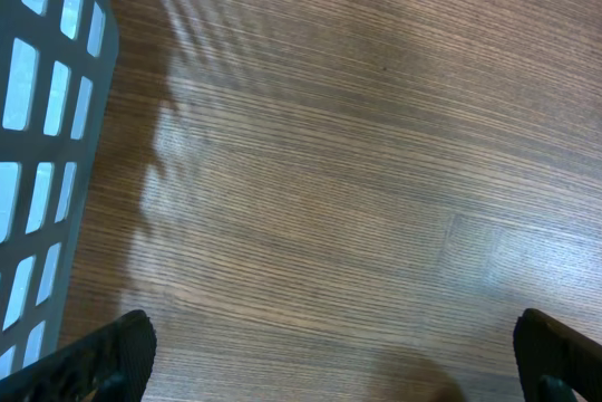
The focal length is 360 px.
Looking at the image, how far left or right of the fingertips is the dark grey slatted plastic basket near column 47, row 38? Left by 11 centimetres.
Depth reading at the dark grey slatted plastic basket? 14 centimetres.
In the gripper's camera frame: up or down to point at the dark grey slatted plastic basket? Up.
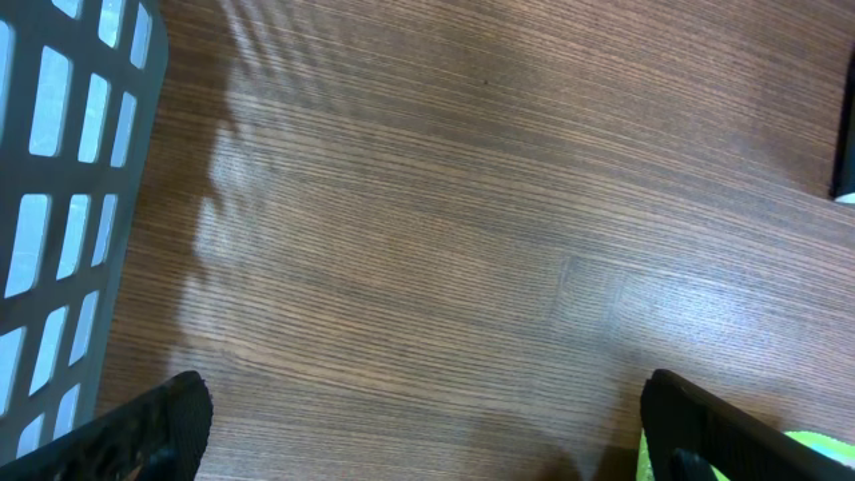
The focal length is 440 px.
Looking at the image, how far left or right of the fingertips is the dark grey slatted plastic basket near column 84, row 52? Left by 11 centimetres.
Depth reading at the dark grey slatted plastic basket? 13 centimetres.
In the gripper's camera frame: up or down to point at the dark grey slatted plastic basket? Up.
